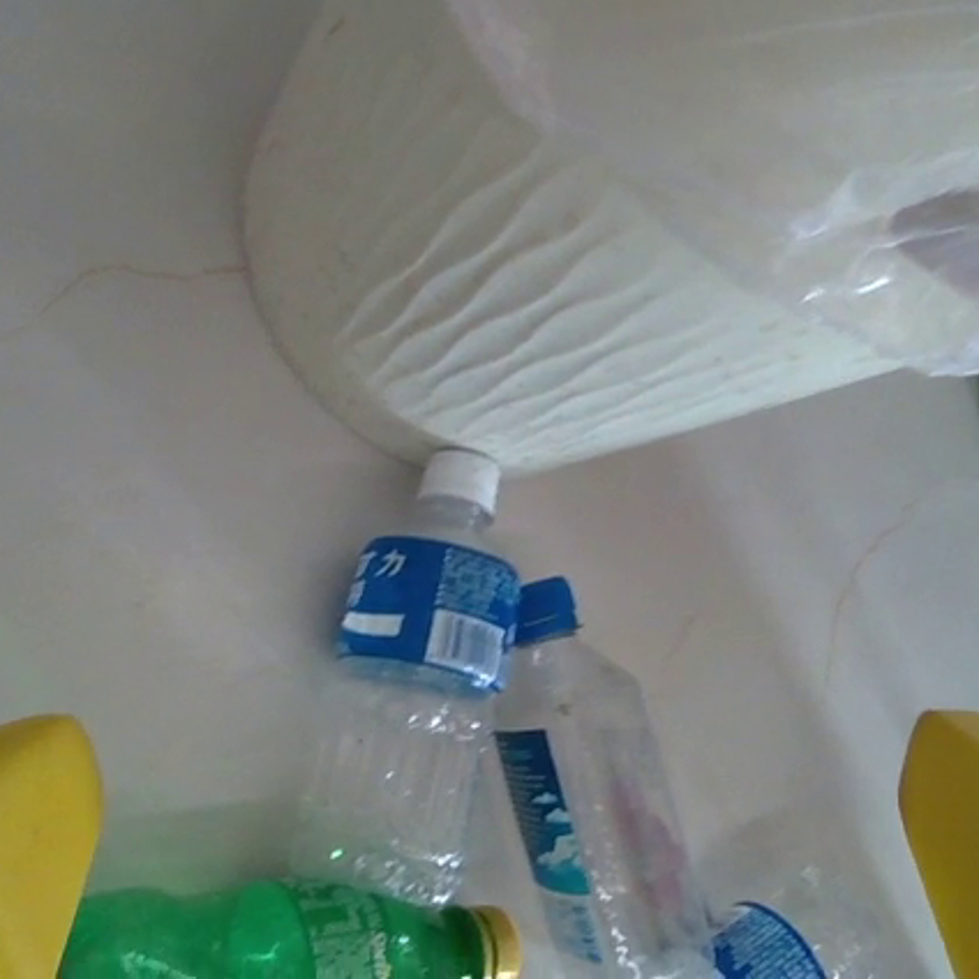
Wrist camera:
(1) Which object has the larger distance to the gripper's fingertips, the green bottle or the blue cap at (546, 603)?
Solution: The blue cap.
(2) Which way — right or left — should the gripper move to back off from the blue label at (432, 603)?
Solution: Right.
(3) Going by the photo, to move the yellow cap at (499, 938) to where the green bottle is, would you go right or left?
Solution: Left.
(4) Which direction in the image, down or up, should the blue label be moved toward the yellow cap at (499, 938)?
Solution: Down.
